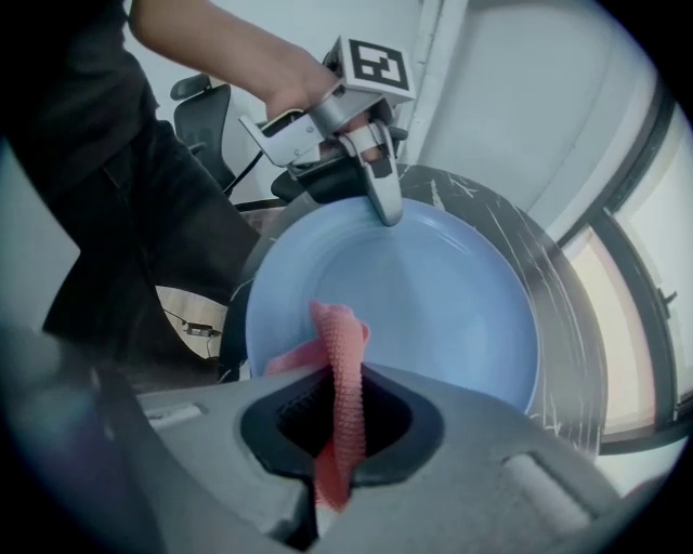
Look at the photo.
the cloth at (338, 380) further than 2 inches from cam Yes
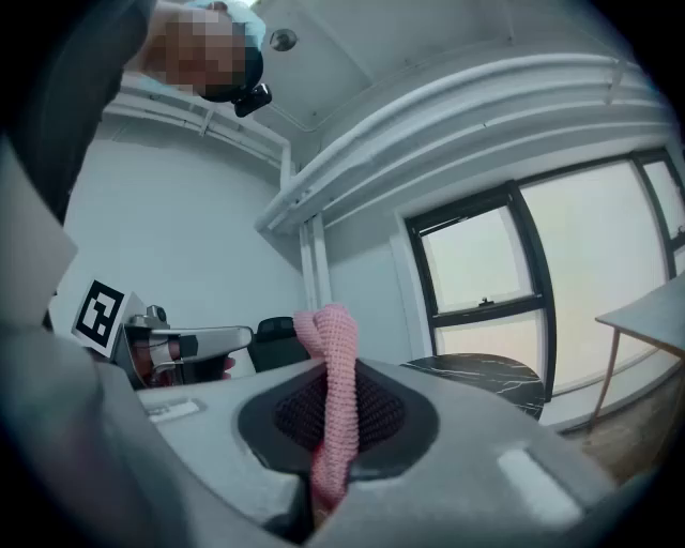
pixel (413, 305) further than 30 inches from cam Yes
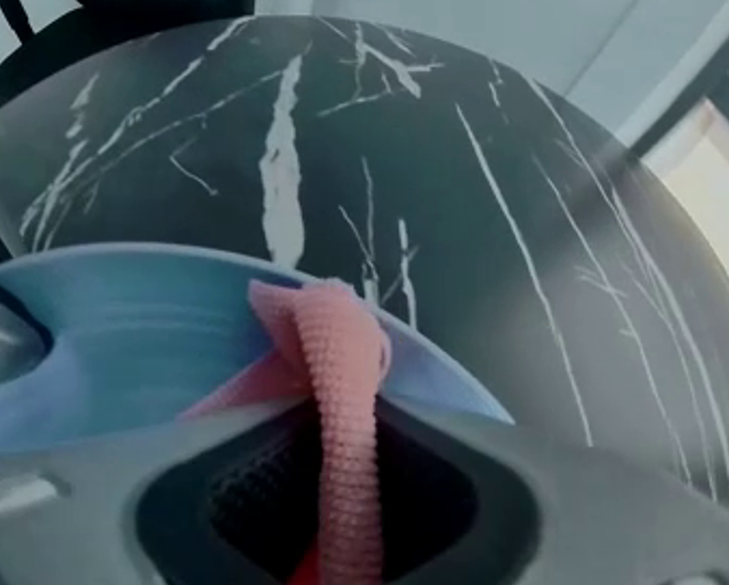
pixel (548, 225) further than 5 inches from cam Yes
